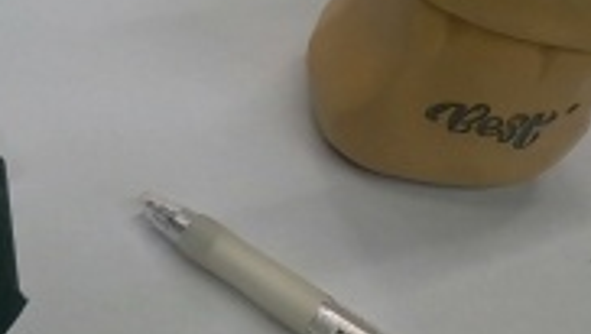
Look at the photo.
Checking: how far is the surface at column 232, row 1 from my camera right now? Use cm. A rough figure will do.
25 cm
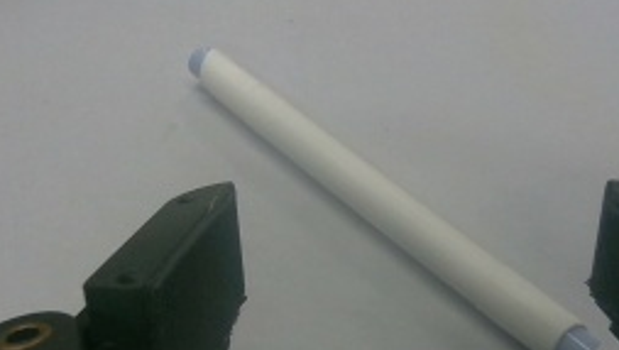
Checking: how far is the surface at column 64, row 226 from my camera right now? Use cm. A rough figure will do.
16 cm
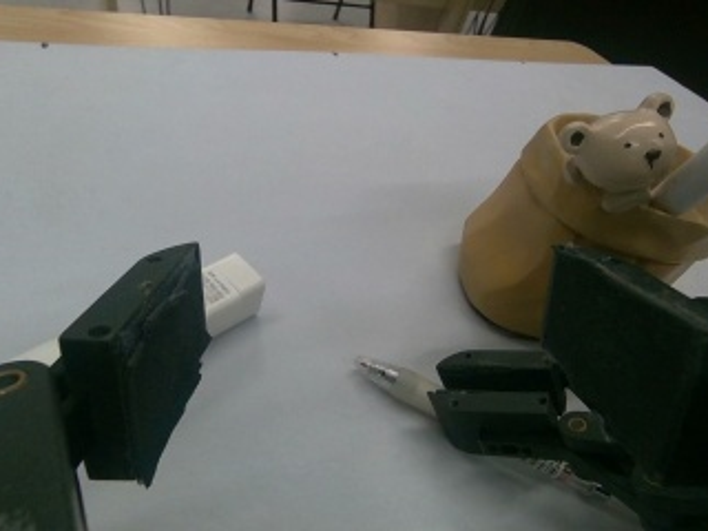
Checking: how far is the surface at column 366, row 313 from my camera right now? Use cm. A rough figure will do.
20 cm
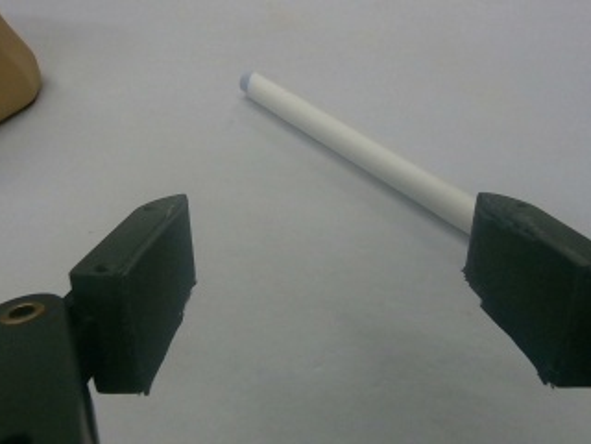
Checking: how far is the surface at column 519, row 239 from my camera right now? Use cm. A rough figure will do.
8 cm
